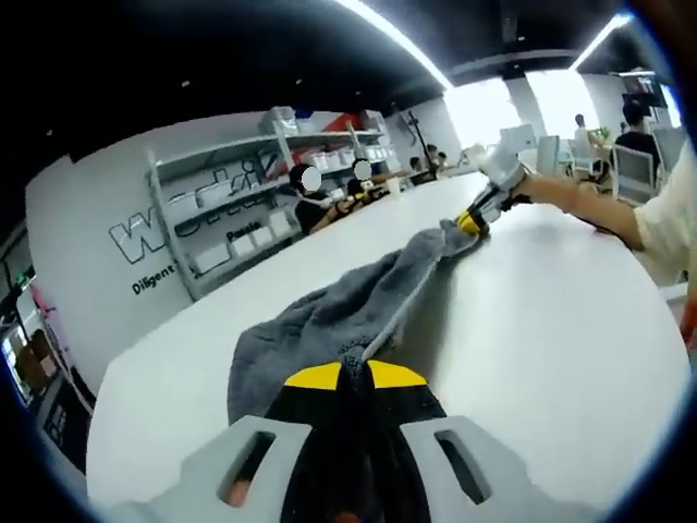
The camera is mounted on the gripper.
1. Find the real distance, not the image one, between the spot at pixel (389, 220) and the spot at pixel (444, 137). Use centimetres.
581.0
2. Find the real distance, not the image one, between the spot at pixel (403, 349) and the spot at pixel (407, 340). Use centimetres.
1.4
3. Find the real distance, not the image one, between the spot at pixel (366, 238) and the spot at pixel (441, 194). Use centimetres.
60.9
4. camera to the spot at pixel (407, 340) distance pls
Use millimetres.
235
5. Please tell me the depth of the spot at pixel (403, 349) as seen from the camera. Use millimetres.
225
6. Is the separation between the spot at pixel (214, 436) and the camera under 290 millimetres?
Yes
